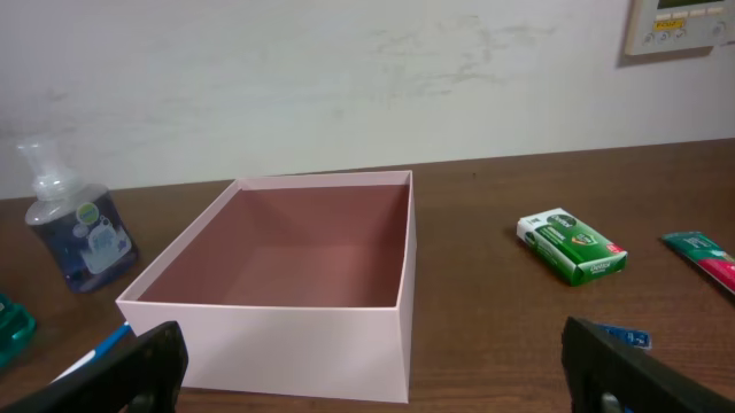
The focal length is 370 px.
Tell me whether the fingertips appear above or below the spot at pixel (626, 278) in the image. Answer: The fingertips appear below the spot at pixel (626, 278) in the image.
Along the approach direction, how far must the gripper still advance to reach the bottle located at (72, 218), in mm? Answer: 277 mm forward.
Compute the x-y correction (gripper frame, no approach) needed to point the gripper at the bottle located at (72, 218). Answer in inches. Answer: Shift 12.3 in left and 4.1 in down.
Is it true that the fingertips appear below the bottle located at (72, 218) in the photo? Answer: Yes.
